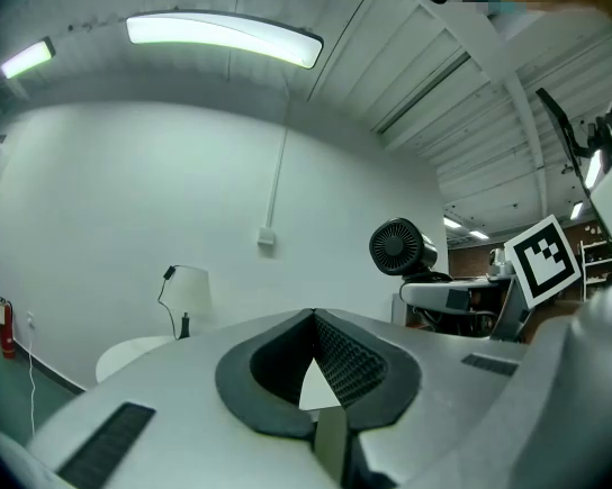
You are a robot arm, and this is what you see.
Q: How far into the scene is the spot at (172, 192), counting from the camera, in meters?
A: 0.787 meters.
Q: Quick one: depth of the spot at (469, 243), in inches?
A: 155.3 inches.
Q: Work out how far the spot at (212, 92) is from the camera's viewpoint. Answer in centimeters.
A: 89.1 centimeters.
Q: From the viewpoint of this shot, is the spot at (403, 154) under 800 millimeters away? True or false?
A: False.
